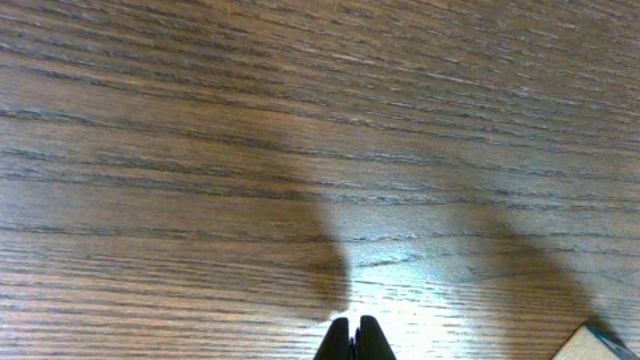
### Tell me the depth offset from the point at (4, 338) to the point at (467, 315).
2.3 centimetres

### If I'm looking through this camera, how far away is the point at (616, 29)?
9.0 centimetres

### The point at (428, 321) further away than the point at (417, 81)? Reply YES or NO.
YES

### How far is the point at (289, 224) from me, looking through this camera?
9.2 centimetres

### How far would I have to move to get from the point at (428, 321) to the point at (467, 315) in a straight line?
1.2 centimetres

